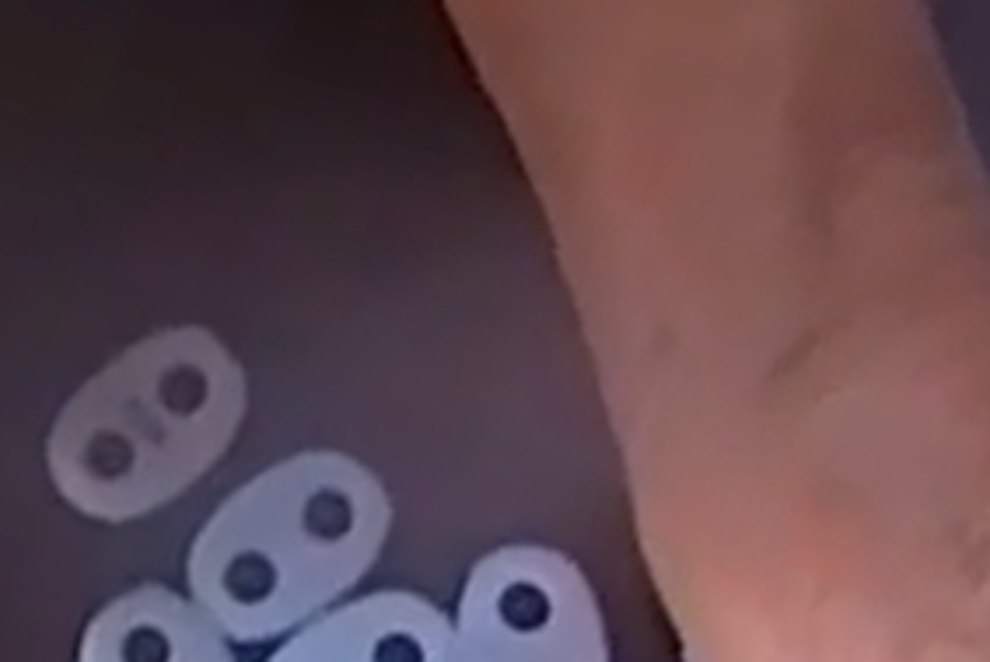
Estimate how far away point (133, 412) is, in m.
0.294
